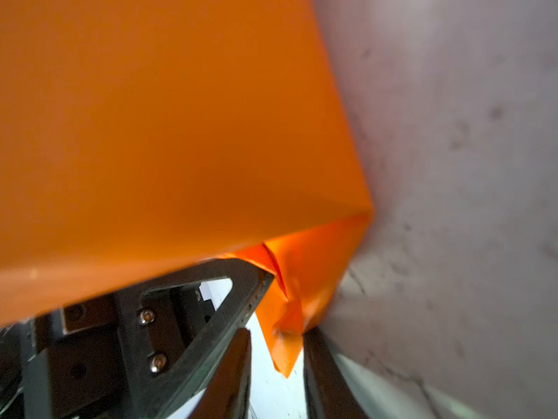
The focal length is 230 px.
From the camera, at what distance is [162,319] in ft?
0.405

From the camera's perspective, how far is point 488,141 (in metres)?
0.031

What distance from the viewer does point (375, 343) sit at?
2.60 inches

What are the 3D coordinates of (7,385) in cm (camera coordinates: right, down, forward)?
(-15.0, 9.1, 13.1)

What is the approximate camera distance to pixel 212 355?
108 millimetres

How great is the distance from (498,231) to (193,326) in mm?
142

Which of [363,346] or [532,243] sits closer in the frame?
[532,243]

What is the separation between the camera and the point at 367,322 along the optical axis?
0.218 feet

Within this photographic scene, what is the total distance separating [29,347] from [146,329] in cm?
4.9

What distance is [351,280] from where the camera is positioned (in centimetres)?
6.7

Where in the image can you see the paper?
[127,126]

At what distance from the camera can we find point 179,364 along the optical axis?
10.9cm

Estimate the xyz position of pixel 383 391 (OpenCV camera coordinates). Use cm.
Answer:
(3.0, 5.0, 7.0)

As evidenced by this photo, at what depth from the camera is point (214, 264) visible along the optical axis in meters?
0.118

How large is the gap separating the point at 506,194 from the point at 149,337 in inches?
5.48

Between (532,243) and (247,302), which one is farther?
(247,302)

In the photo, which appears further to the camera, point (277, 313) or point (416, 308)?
point (277, 313)
